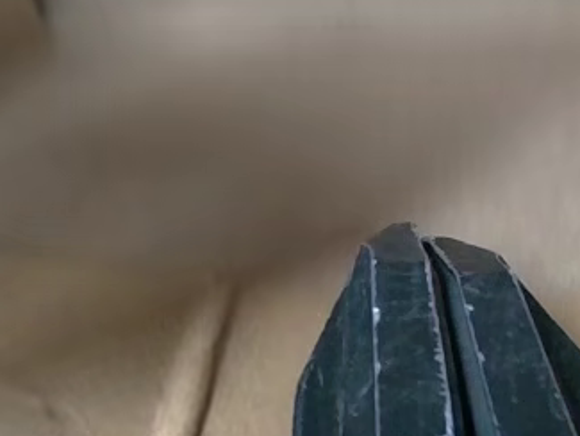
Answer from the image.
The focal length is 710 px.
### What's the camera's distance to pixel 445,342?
69 millimeters

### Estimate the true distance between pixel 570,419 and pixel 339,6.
142 millimeters

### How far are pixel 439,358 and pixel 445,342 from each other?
3 millimeters

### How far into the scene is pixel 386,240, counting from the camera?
84 millimeters

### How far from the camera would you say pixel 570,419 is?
62 millimeters

